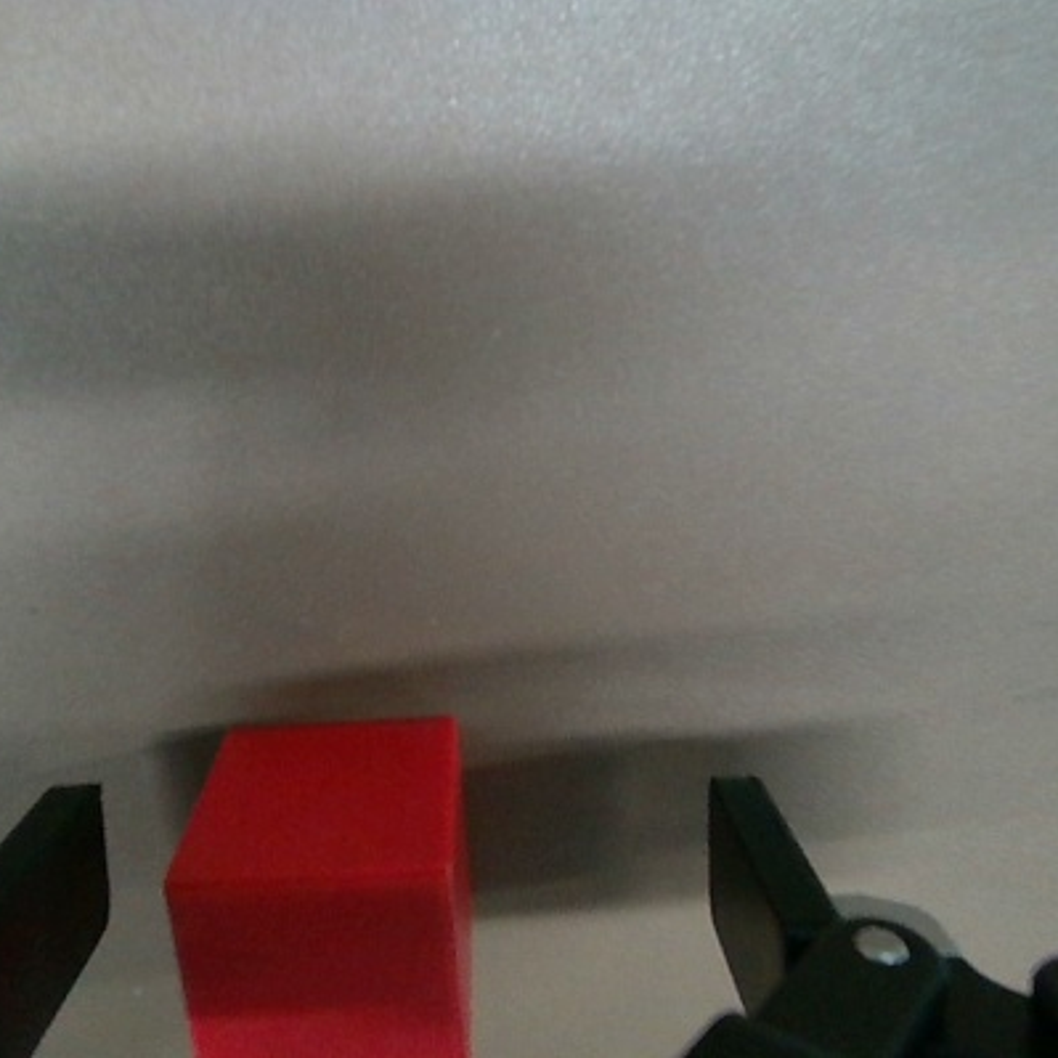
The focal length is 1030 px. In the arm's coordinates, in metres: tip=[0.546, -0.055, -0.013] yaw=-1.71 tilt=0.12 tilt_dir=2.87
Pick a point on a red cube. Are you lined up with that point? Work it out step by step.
Red cube: at (319, 873)
Where the gripper would land: (408, 799)
Offset right in the image ≈ -0.008 m
Offset up in the image ≈ 0.014 m (measured in the arm's xy plane; from this camera angle, the point appears below the landing spot)
Image right, in the arm's axes = (cos(yaw), sin(yaw)) = (cos(-1.71), sin(-1.71)) = (-0.139, -0.990)
Image up, in the arm's axes = (-sin(yaw), cos(yaw)) = (0.990, -0.139)
Move = offset right × image right + offset up × image up = -0.008 × (-0.139, -0.990) + 0.014 × (0.990, -0.139) = (0.015, 0.006) m
New position = tip + move = (0.546, -0.055) + (0.015, 0.006) = (0.561, -0.049) m
Length of the move = √(0.015² + 0.006²) = 0.016 m
Lined up (within 0.02 m)? 0.016 < 0.02, so yes
